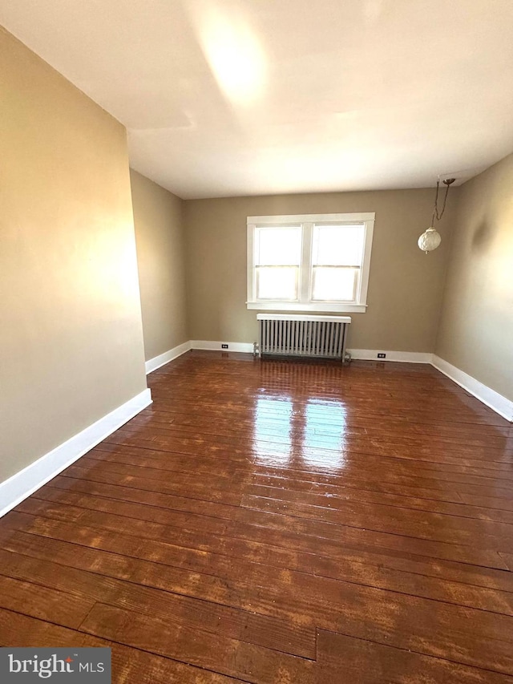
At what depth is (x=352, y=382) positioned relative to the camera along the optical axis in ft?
11.7

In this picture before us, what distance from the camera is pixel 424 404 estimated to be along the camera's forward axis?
117 inches

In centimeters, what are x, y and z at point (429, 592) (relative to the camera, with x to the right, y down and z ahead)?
(74, 107, 118)

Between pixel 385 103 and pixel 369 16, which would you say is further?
pixel 385 103

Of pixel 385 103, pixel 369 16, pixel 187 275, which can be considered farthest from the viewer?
pixel 187 275

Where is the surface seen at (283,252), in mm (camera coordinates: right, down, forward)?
(447, -1496, 4578)

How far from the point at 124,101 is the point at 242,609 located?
3157mm

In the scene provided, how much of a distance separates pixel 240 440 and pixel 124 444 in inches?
36.9

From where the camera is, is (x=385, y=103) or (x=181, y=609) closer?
(x=181, y=609)

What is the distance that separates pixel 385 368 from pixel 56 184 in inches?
168

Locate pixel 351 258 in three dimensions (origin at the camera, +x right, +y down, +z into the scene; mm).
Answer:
(1522, -1336, 4402)

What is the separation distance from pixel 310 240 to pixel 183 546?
4.20 meters

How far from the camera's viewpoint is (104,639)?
101 cm

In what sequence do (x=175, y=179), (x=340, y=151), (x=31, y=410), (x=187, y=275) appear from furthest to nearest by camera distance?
(x=187, y=275), (x=175, y=179), (x=340, y=151), (x=31, y=410)

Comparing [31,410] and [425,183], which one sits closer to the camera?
[31,410]

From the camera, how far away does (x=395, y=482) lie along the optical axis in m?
1.83

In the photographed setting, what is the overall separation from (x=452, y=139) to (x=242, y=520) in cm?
358

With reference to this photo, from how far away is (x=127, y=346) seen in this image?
2.57 m

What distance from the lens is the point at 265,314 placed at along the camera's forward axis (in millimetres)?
4652

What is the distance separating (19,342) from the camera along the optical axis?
5.33ft

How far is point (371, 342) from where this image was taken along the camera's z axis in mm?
4555

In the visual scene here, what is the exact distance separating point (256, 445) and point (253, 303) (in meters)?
2.96

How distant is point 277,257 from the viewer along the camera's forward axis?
15.1ft
